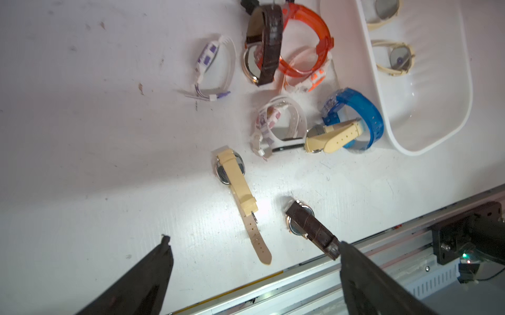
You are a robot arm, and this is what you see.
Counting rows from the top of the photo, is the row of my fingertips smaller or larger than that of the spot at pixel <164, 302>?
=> The row number is smaller for the fingertips.
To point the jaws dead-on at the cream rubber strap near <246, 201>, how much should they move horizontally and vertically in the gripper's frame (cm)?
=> Move the gripper 0.7 cm left and 3.2 cm down.
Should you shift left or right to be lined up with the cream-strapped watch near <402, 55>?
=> That's right.
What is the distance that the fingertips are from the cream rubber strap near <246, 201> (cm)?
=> approx 8.3 cm
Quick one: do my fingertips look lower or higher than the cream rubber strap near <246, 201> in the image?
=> The fingertips are lower in the image.
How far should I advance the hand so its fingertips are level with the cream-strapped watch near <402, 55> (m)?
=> About 0.238 m along the axis.
